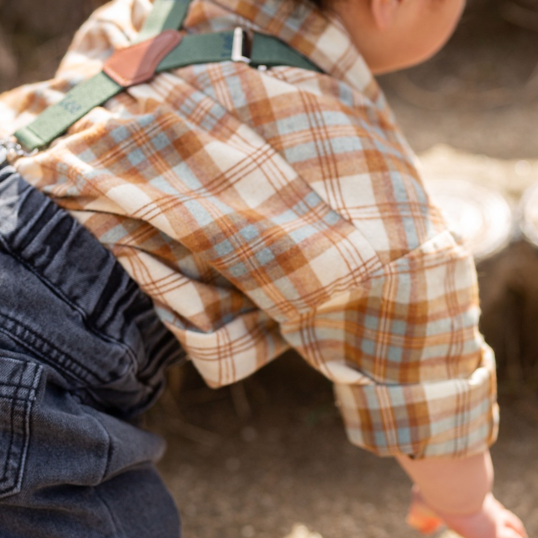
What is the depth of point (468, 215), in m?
1.538
